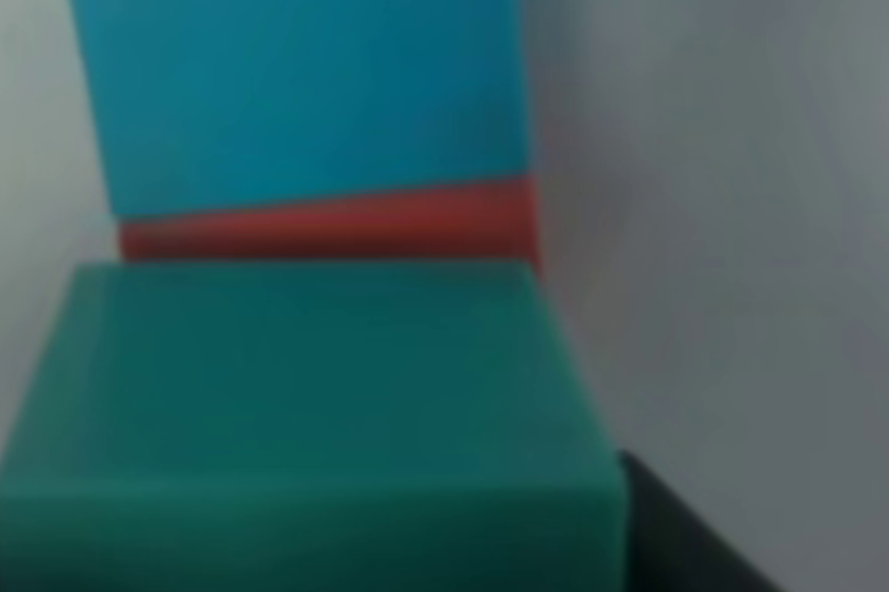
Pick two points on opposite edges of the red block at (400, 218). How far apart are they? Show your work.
Real size ~ 3.6 cm
Opposite edges: (178, 213), (536, 222)
Size in the image = sqrt((536 - 178)**2 + (222 - 213)**2) = 358 px
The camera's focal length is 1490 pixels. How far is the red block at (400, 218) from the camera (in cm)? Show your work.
Distance = focal length * real size / size in the image = 1490 * 3.6 / 358 = 15.0 cm
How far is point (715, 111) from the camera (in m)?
0.17
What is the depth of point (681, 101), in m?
0.17
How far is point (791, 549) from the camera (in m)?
0.11
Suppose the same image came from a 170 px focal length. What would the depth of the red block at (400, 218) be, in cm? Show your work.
Distance = focal length * real size / size in the image = 170 * 3.6 / 358 = 1.7 cm
